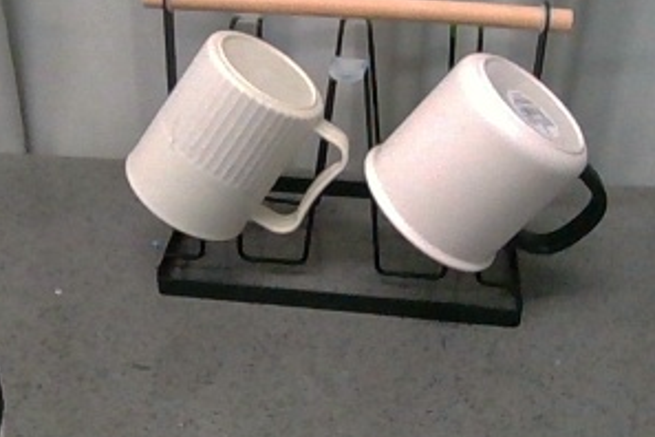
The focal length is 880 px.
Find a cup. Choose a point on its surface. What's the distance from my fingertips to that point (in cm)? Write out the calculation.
Where the fingertips would meet: at (341, 368), depth ≈ 10.0 cm
Cup: at (230, 129), depth ≈ 47.3 cm
Forward = object depth − fingertip depth = 47.3 − 10.0 = 37.3 cm
Right of the fingertips ≈ -3.1 cm
Down from the fingertips ≈ -4.5 cm
Total distance = √(forward² + right² + down²) = √(37.3² + (-3.1)² + (-4.5)²) = 37.7 cm
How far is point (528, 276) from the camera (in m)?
0.575
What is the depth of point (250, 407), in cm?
47.5
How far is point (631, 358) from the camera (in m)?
0.507
